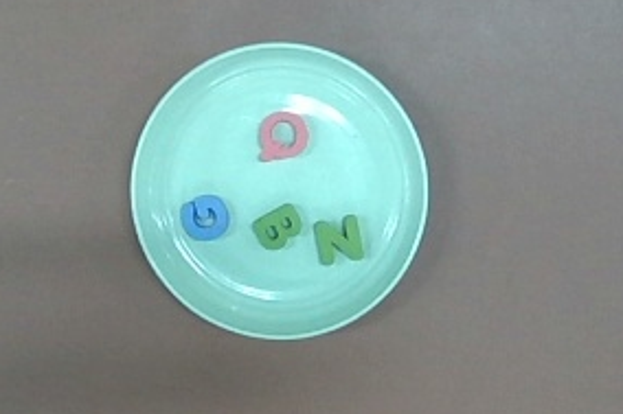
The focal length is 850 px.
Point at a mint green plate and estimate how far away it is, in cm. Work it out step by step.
Location: (277, 187)
Edges: (132, 191), (426, 191)
Span in pixels = 426 - 132 = 294 px
True span: about 19.7 cm
Depth = focal length * true span / span in pixels = 850 * 19.7 / 294 = 57.0 cm
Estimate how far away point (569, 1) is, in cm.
56.0
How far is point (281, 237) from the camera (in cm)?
58.6
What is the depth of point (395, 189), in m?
0.58
